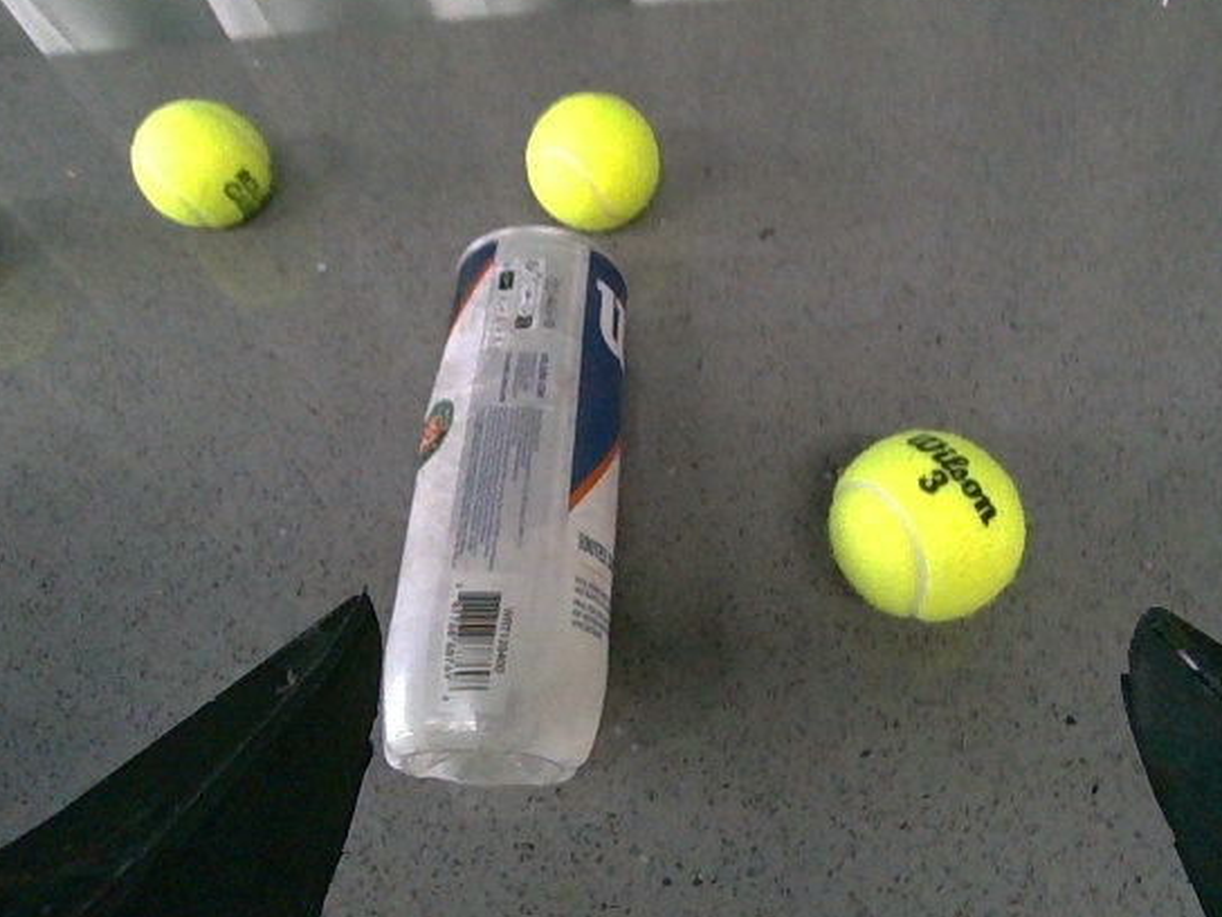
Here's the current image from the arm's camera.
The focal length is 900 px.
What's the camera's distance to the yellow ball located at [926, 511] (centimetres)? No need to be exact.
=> It's about 29 centimetres away.
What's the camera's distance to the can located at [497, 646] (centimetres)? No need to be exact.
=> It's about 27 centimetres away.
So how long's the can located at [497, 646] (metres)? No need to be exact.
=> Maybe 0.21 metres.
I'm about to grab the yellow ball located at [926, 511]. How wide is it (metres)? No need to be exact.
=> Best guess: 0.06 metres.
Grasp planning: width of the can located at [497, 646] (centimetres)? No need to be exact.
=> 7 centimetres, roughly.
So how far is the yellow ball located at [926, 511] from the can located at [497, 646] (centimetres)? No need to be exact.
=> About 14 centimetres apart.
